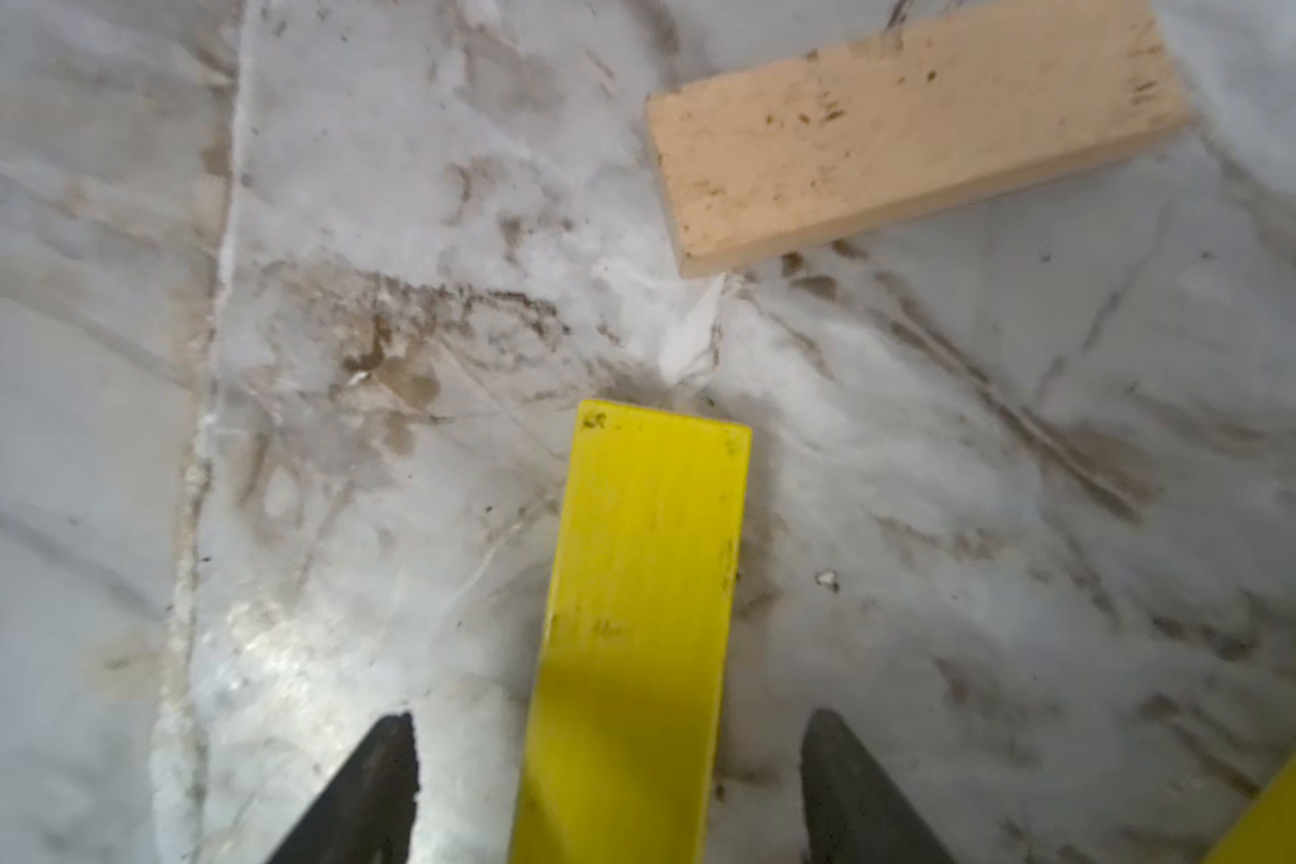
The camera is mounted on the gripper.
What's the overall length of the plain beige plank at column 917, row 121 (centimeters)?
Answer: 9.0
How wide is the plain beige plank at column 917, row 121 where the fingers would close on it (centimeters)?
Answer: 3.1
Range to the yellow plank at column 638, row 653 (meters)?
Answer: 0.108
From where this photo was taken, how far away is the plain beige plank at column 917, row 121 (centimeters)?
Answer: 11.9
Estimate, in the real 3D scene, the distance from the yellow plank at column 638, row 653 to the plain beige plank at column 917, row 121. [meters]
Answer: 0.095
